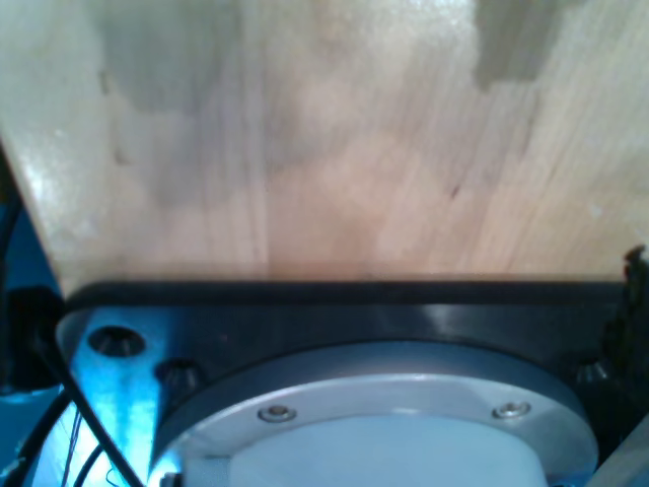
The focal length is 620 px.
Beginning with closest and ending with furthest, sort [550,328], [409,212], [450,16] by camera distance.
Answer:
[450,16] < [409,212] < [550,328]

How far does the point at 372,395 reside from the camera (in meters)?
0.13

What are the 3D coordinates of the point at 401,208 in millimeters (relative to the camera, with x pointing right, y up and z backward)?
(15, 7, -118)

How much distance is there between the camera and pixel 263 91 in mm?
98

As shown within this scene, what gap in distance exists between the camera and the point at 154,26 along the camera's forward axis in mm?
90

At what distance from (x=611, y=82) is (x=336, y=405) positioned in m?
0.08

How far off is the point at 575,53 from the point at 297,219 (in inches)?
2.16

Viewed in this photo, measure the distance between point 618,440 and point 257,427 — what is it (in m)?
0.11

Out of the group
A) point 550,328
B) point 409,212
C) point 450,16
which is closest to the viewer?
point 450,16

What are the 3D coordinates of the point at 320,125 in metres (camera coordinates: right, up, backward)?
(0.000, 0.020, -0.103)

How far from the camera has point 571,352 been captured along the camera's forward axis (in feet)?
0.49

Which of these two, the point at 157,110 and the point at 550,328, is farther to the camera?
the point at 550,328

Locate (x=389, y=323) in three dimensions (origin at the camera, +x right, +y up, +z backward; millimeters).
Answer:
(15, -16, -134)

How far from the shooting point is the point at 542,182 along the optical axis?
4.52 inches

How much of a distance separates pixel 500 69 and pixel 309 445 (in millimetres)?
86

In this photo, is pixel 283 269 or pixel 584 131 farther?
pixel 283 269

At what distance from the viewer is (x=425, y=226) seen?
0.400ft

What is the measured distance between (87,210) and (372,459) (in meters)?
0.08

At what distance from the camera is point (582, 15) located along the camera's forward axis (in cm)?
9.2

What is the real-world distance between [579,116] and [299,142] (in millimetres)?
47

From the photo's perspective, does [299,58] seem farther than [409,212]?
No

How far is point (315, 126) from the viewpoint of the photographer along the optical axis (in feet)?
0.34

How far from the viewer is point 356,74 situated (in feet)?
0.32
